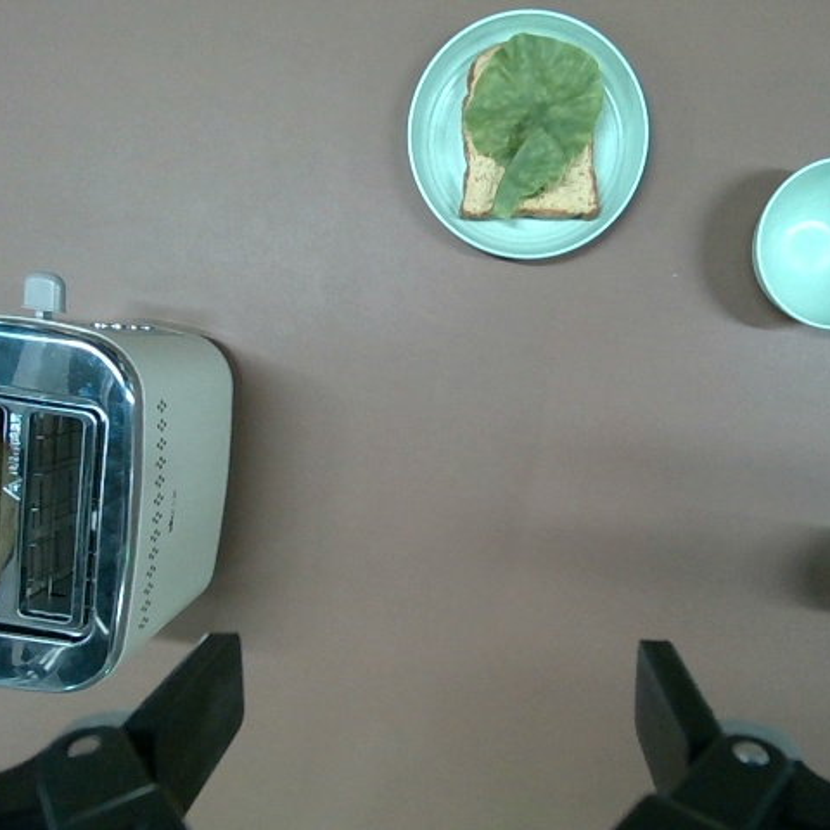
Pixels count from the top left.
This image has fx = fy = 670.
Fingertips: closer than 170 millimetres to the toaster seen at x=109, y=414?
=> No.
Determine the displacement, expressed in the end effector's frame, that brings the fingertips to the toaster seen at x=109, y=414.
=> Left 232 millimetres, up 44 millimetres and forward 272 millimetres.
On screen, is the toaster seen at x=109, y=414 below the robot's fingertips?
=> No.
